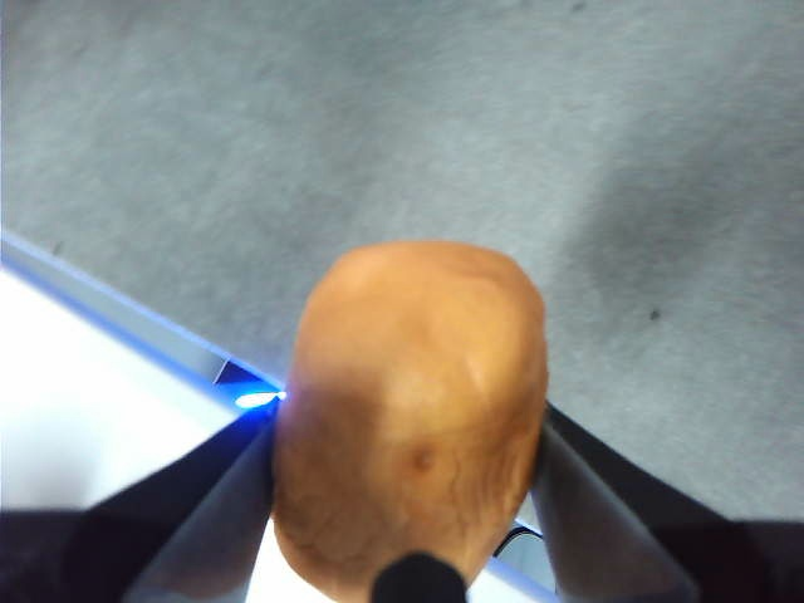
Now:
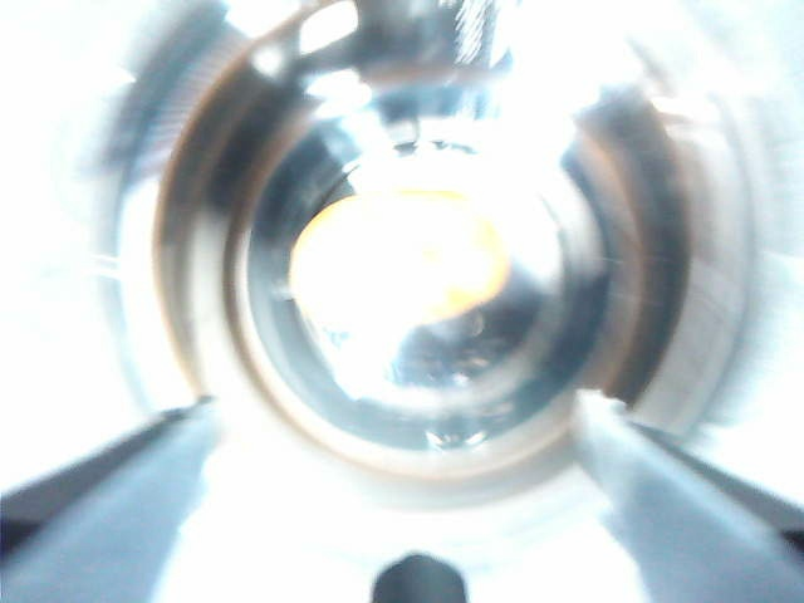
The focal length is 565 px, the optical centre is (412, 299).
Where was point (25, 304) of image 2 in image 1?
out of view
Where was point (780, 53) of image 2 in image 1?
out of view
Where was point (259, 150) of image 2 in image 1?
out of view
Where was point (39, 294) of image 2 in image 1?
out of view
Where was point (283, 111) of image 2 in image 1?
out of view
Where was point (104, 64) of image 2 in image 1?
out of view
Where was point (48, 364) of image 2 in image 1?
out of view
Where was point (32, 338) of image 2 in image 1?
out of view
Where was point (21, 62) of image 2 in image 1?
out of view
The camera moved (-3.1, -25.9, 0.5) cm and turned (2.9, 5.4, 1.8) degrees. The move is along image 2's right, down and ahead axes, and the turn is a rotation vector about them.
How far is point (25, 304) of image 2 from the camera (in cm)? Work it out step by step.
Match in image 1: out of view, so can't triangulate
Depth ≈ 33.7 cm
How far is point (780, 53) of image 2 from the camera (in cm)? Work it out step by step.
Match in image 1: out of view, so can't triangulate
Depth ≈ 29.9 cm
